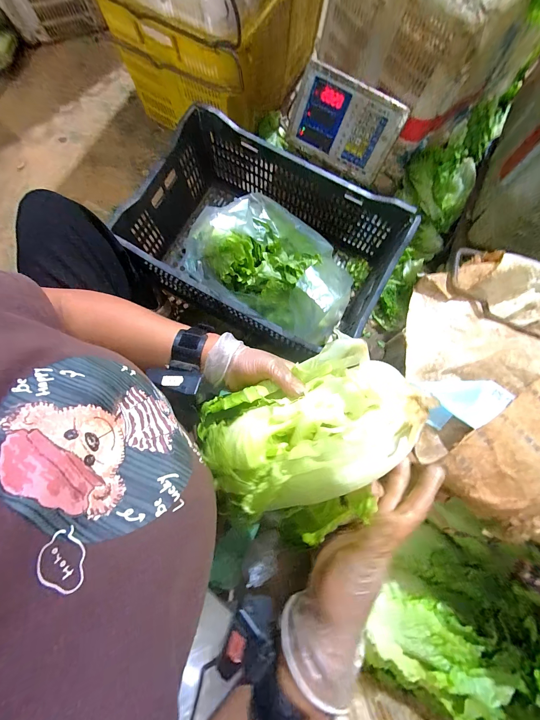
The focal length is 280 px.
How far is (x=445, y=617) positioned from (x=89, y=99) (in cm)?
170.5

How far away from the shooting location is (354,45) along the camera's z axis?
2.499ft

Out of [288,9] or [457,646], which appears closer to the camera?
[457,646]

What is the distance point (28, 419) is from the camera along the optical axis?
0.168 meters

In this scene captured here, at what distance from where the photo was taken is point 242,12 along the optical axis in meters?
0.633

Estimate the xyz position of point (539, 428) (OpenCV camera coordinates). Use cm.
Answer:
(29.8, 7.6, 30.9)

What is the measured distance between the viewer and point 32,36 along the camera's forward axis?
3.231 feet

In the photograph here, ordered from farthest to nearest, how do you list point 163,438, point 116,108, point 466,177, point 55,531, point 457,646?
point 116,108, point 466,177, point 457,646, point 163,438, point 55,531

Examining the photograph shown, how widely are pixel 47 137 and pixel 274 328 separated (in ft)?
3.741

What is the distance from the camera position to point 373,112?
597 millimetres

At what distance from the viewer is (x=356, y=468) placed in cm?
22.7

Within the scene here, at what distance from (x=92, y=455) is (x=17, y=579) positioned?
0.064 m

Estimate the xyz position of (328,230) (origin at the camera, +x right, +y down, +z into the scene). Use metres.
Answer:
(0.167, -0.372, 0.802)

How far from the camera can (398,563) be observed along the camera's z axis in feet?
1.387

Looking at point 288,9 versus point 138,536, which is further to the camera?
point 288,9

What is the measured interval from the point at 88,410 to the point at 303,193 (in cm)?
75.5

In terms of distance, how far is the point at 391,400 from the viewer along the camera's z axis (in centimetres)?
23.7

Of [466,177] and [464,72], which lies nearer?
[464,72]

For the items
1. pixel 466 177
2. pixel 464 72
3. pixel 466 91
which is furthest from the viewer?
pixel 466 177

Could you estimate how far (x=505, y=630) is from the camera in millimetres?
382

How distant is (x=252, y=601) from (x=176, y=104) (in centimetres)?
121.8

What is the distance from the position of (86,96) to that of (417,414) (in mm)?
1507

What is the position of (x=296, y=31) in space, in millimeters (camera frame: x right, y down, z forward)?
(83, -1024, 868)
